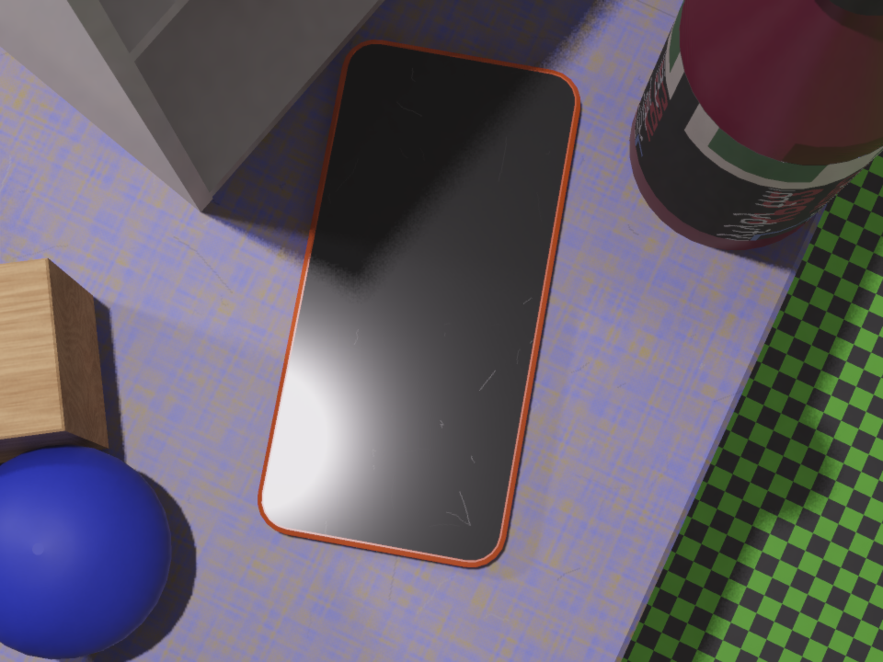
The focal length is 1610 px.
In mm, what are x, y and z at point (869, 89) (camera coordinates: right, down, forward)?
(99, -56, 373)

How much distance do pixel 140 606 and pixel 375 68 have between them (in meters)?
0.182

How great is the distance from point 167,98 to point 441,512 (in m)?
0.156

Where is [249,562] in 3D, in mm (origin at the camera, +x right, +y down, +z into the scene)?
(-59, 71, 493)

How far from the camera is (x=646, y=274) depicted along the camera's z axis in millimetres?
507

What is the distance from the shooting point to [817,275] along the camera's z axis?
1.310m

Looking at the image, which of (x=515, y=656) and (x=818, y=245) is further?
(x=818, y=245)

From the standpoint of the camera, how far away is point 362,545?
19.15 inches

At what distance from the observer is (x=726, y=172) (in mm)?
430

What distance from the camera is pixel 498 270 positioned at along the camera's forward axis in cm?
49.9

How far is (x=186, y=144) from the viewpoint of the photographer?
507 mm

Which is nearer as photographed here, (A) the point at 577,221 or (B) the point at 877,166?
(A) the point at 577,221

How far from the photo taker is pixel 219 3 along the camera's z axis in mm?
514

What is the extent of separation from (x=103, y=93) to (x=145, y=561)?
0.129 m

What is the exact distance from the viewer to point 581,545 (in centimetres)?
49.4

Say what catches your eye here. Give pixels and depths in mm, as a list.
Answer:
- phone (420,304): 497 mm

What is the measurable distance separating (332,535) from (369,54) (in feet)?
0.496
